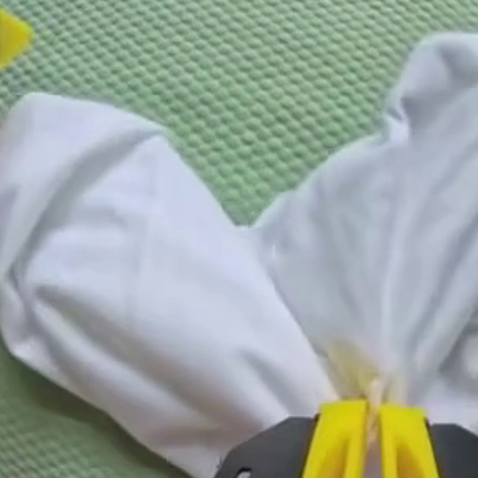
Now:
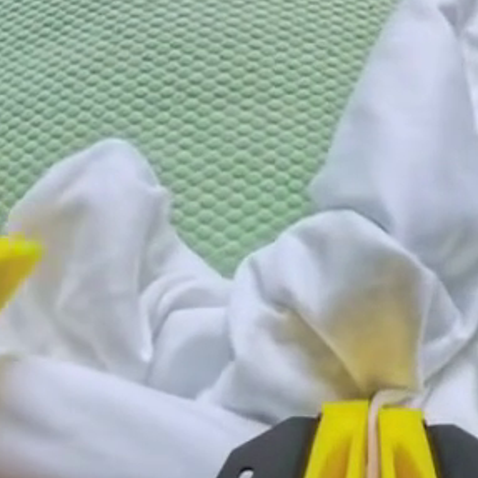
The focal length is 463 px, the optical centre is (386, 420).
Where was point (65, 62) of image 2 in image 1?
[381, 27]
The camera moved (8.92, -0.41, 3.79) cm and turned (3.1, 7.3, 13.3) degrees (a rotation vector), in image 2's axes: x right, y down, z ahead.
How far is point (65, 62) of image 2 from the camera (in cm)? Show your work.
Match in image 1: (381, 27)
Lens distortion: too large to triangulate
Estimated depth ≈ 15.8 cm
